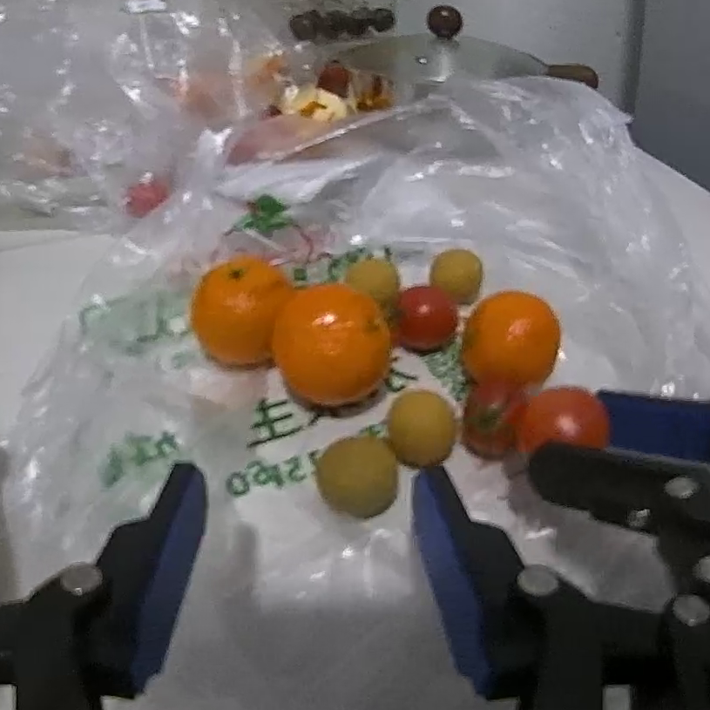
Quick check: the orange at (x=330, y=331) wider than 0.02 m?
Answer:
yes
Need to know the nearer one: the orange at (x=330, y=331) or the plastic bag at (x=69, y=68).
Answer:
orange
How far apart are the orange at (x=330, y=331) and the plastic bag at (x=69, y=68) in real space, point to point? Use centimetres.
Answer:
24.5
